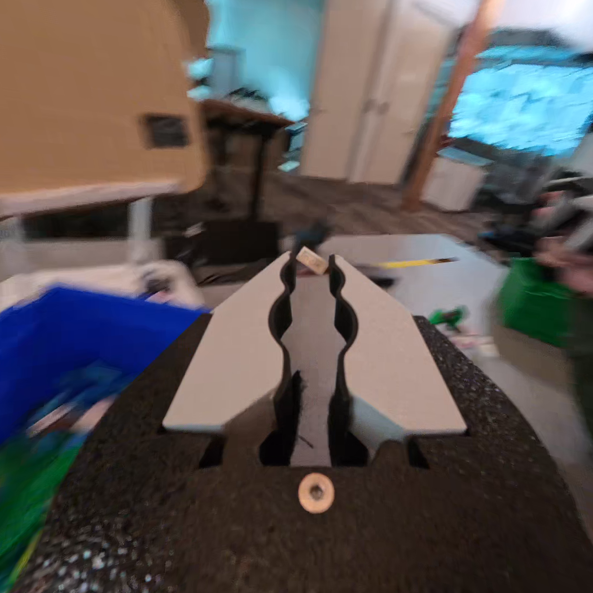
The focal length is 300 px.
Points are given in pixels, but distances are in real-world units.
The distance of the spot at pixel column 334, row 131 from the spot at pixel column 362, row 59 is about 0.91m.
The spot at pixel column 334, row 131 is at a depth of 4.22m.
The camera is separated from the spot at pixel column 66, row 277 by 0.45m.
